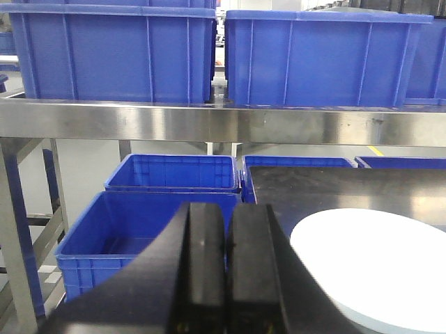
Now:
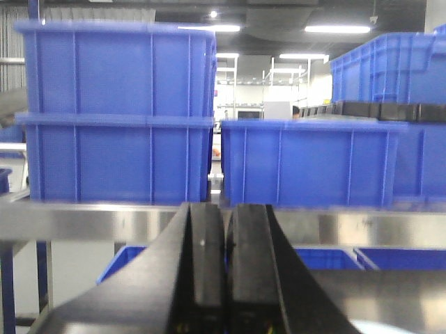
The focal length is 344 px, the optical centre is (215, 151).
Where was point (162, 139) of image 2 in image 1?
[161, 32]
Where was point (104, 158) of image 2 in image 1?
[99, 53]
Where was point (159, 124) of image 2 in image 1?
[156, 13]
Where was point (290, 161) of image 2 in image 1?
[300, 58]
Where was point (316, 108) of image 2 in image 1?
[330, 4]
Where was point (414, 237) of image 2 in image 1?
[424, 137]
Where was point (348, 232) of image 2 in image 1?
[355, 130]
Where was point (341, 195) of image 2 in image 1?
[351, 96]
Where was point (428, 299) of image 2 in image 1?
[431, 195]
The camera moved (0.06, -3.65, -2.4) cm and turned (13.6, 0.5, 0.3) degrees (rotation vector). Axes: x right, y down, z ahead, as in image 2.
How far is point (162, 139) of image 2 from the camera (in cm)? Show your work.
Match in image 1: (161, 32)
Lens distortion: small
Corrected for the turn = (161, 32) rotated by (-13.6, -0.5, -0.3) degrees = (160, 118)
Disparity in y = 118 - 139 = -21 px
Pixels from centre = 118 - 151 = -33 px
Depth = (focal length × move down - pixels from centre × move ahead) / disparity = (344 × (-3.65) - (-33) × (-2.4)) / (-21) = (-1255.6 - 79.2) / (-21) = -1334.8 / (-21) = 63.6 cm
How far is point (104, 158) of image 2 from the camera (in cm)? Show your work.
Match in image 1: (99, 53)
Lens distortion: small
Corrected for the turn = (99, 53) rotated by (-13.6, -0.5, -0.3) degrees = (100, 138)
Disparity in y = 138 - 158 = -20 px
Pixels from centre = 138 - 151 = -13 px
Depth = (focal length × move down - pixels from centre × move ahead) / disparity = (344 × (-3.65) - (-13) × (-2.4)) / (-20) = (-1255.6 - 31.2) / (-20) = -1286.8 / (-20) = 64.3 cm
